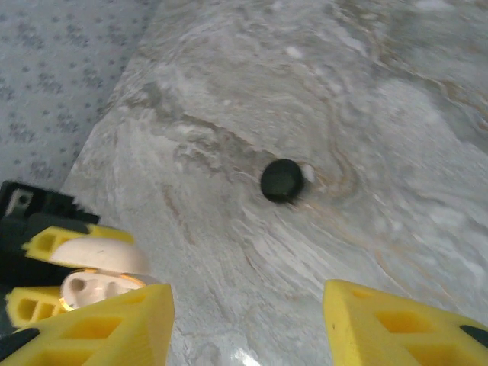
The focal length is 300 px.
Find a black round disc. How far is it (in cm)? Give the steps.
Location: (282, 178)
Endpoints: (282, 159), (282, 202)
Size in pixels = 202 − 159 = 43 px
Real size ≈ 4.6 cm
Distance from the camera = focal length × real size / size in pixels = 300 × 4.6 / 43 = 32.1 cm
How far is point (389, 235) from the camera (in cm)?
25.7
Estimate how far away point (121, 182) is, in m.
0.509
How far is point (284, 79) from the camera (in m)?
0.388
